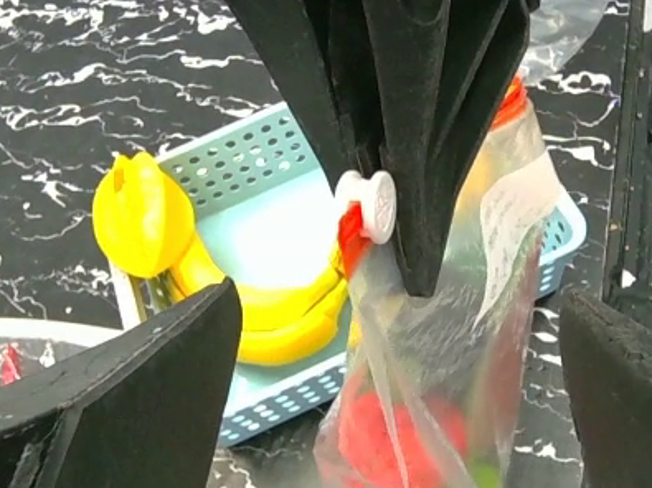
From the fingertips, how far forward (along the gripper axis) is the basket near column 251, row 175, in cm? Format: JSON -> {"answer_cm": 29.0}
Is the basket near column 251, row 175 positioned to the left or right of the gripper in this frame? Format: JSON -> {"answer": "left"}
